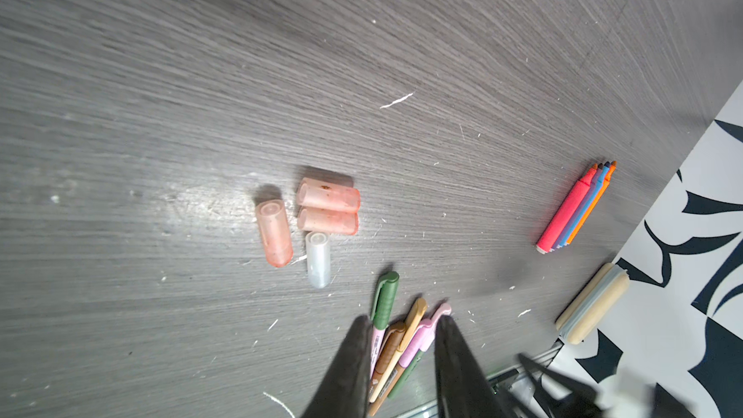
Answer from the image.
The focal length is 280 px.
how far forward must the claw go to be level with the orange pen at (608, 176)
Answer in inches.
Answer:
10.4
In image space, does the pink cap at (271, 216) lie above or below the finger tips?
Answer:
above
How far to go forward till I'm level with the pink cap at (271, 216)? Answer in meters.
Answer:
0.067
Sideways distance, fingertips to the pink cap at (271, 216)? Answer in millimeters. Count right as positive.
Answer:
-69
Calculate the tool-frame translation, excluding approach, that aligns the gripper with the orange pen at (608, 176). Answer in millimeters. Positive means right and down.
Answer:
(274, 82)
